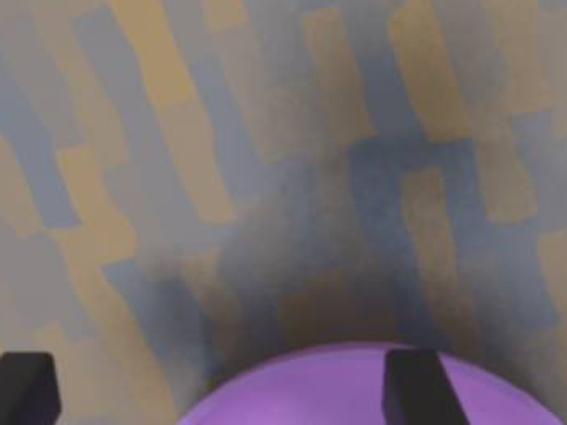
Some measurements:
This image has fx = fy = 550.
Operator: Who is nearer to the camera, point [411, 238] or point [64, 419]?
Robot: point [411, 238]
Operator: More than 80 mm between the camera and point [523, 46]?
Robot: yes
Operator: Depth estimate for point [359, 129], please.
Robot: 138 mm
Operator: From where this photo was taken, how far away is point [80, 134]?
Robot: 141 mm
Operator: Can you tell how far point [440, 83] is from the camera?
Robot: 133 mm
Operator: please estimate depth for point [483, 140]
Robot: 138 mm
